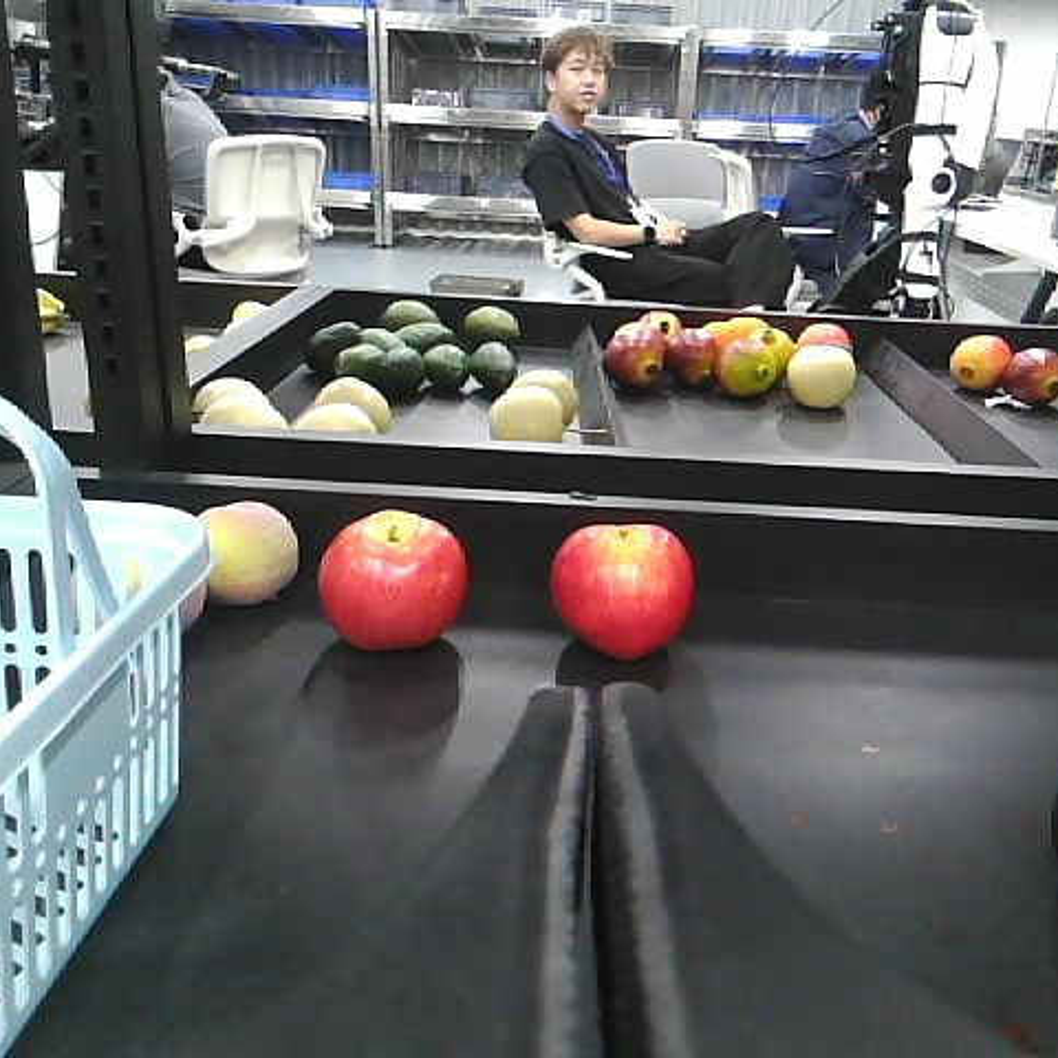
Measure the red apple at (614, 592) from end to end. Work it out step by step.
Real size ≈ 9.5 cm
Opposite edges: (552, 592), (693, 592)
Size in pixels = 693 − 552 = 141 px
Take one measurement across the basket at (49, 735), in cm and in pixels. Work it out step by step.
Real size ≈ 21.7 cm
Opposite edges: (49, 439), (49, 986)
Size in pixels = 986 − 439 = 547 px
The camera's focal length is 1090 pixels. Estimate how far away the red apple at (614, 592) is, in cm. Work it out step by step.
Distance from the camera = focal length × real size / size in pixels = 1090 × 9.5 / 141 = 73.4 cm
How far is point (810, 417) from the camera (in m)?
1.346
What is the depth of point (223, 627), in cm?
76.2
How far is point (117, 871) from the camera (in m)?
0.492
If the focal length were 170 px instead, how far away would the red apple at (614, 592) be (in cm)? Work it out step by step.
Distance from the camera = focal length × real size / size in pixels = 170 × 9.5 / 141 = 11.5 cm
